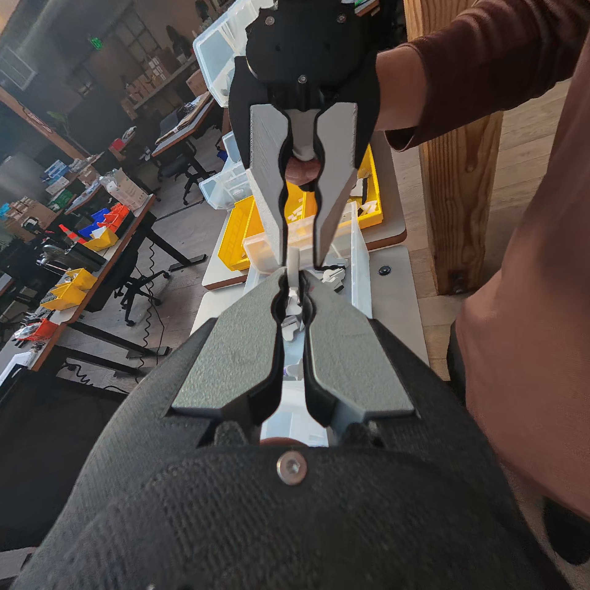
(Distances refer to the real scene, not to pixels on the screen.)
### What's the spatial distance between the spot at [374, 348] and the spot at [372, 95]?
15.5 centimetres

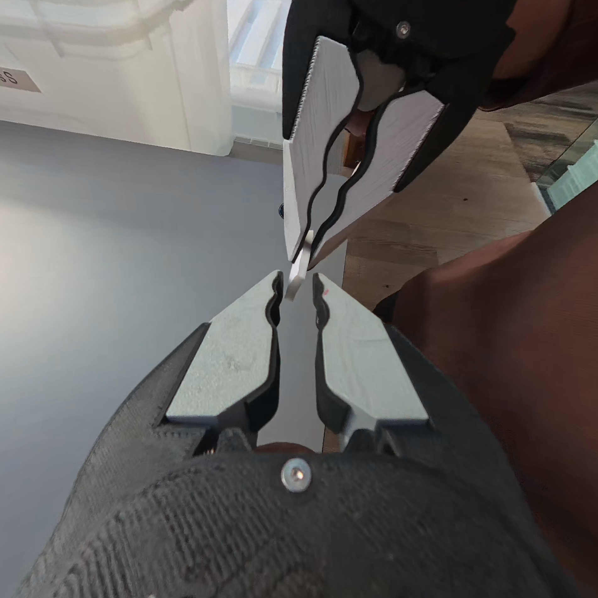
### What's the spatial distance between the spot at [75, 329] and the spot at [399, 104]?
26.9 centimetres

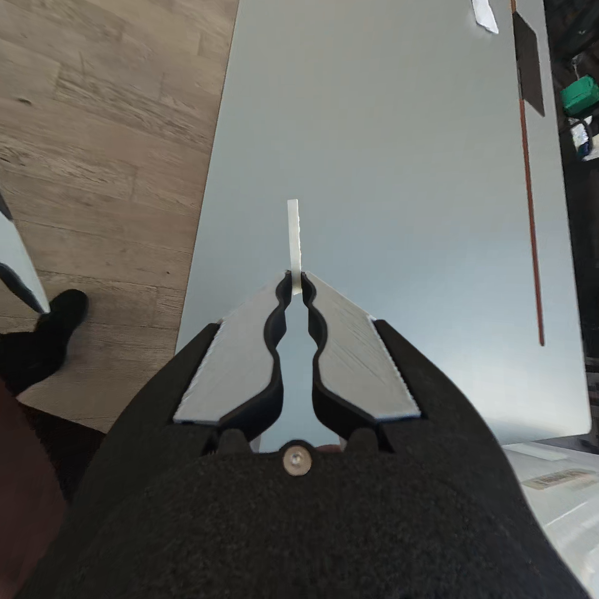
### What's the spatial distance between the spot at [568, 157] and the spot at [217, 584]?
219.0 centimetres

